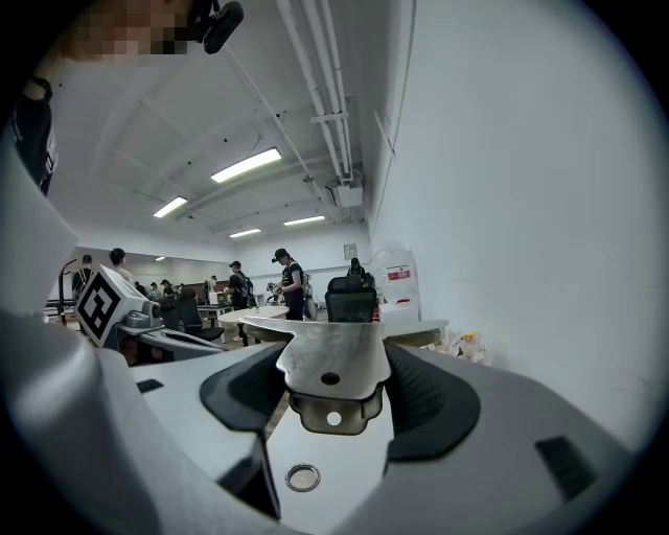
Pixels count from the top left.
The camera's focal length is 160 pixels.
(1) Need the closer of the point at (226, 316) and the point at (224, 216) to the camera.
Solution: the point at (226, 316)
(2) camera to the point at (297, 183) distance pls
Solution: roughly 3.53 m
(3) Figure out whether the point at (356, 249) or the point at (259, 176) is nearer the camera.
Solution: the point at (259, 176)
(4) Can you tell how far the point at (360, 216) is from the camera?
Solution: roughly 5.13 m
